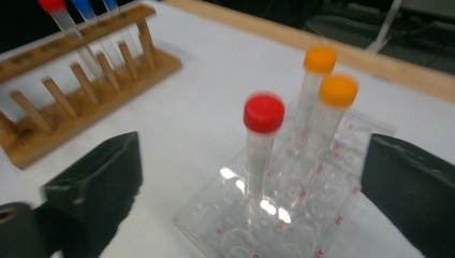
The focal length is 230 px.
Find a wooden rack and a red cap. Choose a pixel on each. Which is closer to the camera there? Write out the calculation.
Wooden rack: pixel (32, 137), depth ≈ 26.7 cm
Red cap: pixel (264, 106), depth ≈ 11.7 cm
Compare the depths: 11.7 < 26.7
Closer: red cap
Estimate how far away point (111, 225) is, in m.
0.068
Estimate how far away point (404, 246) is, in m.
0.185
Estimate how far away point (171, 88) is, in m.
0.336
